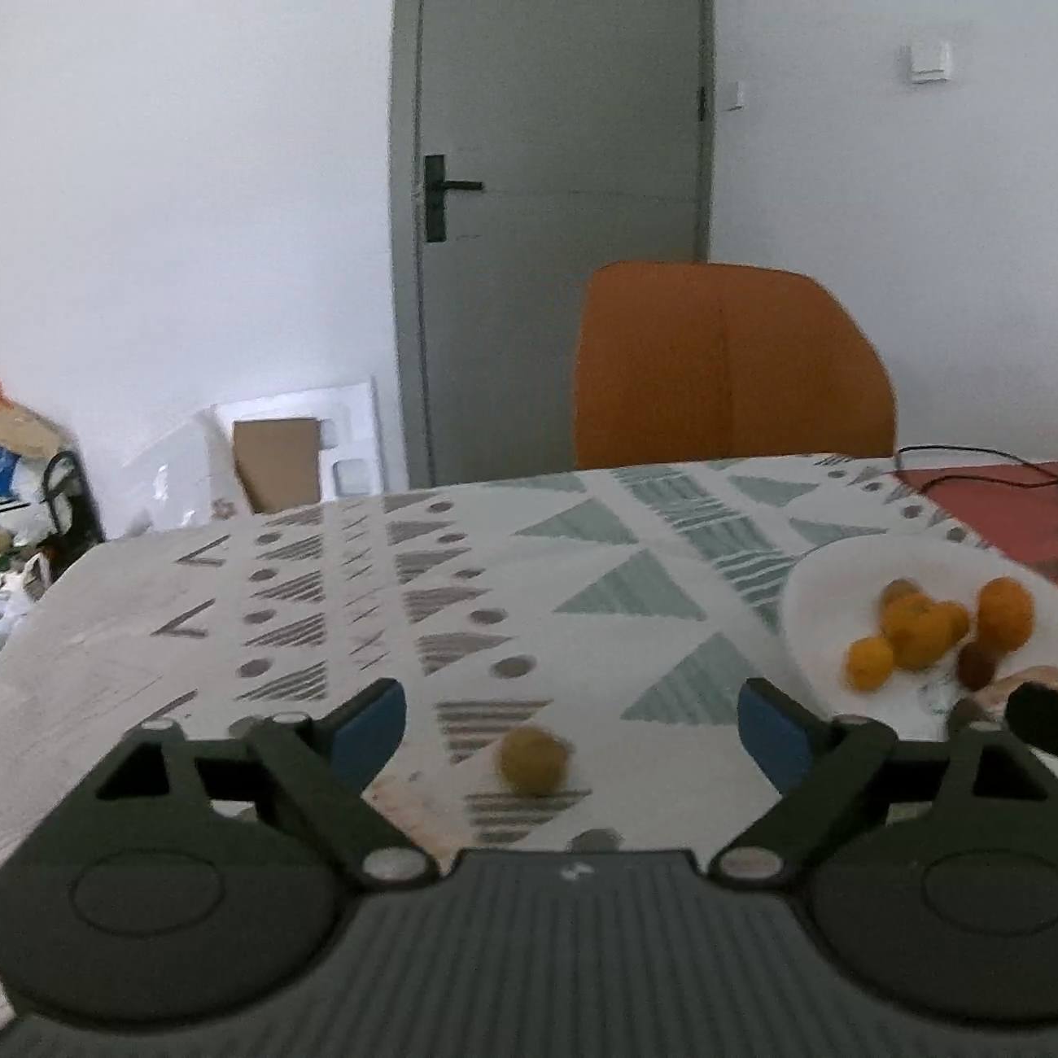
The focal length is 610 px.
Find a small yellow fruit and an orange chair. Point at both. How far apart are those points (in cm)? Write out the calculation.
Small yellow fruit: pixel (533, 759), depth ≈ 21.2 cm
Orange chair: pixel (731, 366), depth ≈ 74.8 cm
Gap across the image ≈ 37.8 cm
Depth gap = 74.8 - 21.2 = 53.6 cm
Straight-line distance = √(gap across the image² + depth gap²) = √(37.8² + 53.6²) = 65.6 cm
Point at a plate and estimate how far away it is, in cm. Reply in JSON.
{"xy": [826, 588], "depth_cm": 28.8}
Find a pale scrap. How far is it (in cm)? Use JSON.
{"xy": [409, 805], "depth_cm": 20.8}
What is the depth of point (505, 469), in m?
1.715
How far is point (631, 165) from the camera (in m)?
1.396
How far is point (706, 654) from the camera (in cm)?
28.3
